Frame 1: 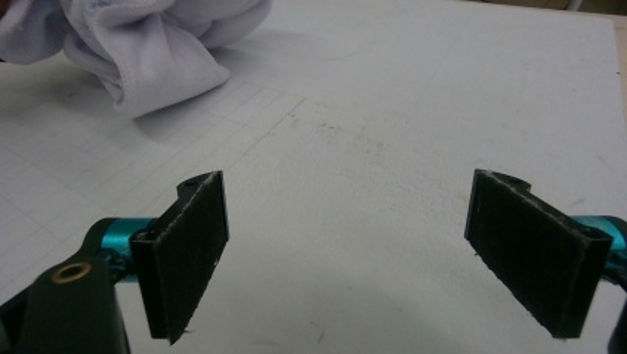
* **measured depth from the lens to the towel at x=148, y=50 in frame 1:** 20.8 cm
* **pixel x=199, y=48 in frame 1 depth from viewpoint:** 24.4 cm
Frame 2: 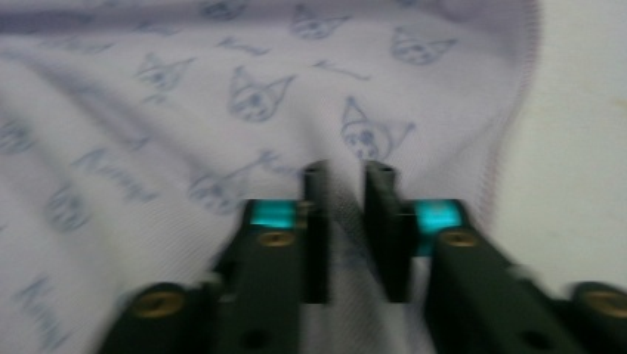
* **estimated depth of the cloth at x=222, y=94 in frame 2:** 13.2 cm
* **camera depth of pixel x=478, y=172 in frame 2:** 11.8 cm
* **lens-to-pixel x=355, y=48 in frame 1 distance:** 29.7 cm
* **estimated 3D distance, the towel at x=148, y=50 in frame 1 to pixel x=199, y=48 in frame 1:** 4.4 cm
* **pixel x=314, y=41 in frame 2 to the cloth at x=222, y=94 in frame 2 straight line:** 5.1 cm
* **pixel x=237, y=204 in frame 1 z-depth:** 16.9 cm
